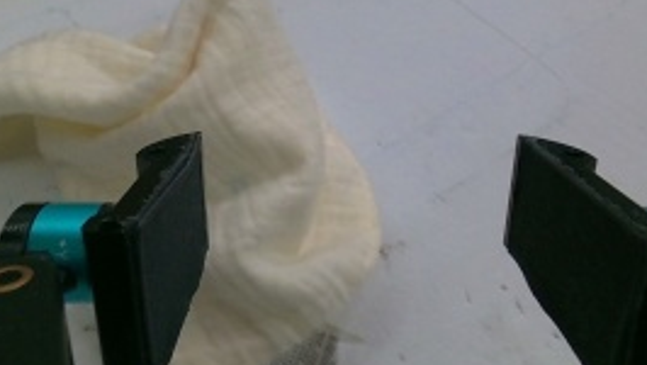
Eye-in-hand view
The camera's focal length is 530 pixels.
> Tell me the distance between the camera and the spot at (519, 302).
around 216 millimeters
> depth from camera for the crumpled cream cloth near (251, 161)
around 176 millimeters
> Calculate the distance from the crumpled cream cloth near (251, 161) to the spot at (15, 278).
around 113 millimeters
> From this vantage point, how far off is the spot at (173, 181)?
around 84 millimeters
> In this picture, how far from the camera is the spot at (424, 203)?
around 239 millimeters
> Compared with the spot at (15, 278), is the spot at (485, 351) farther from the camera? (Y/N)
Y
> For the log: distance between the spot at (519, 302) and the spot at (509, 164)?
around 74 millimeters
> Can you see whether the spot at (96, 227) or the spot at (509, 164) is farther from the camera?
the spot at (509, 164)
